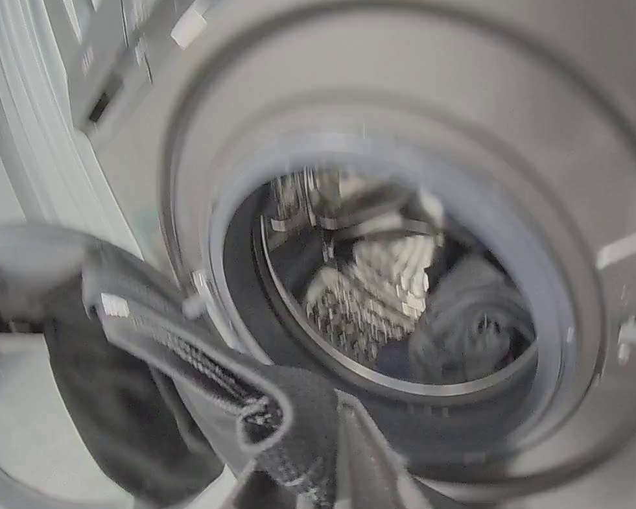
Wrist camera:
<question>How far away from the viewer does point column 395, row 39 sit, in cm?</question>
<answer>Roughly 14.4 cm from the viewpoint.</answer>
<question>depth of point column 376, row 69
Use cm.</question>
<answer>Around 16.0 cm.</answer>
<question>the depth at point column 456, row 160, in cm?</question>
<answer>I'd estimate 16.2 cm.</answer>
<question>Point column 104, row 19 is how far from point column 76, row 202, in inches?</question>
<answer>roughly 68.1 in</answer>
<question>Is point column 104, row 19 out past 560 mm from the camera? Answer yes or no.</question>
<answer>no</answer>
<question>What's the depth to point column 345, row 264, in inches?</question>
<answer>Estimated at 25.6 in.</answer>
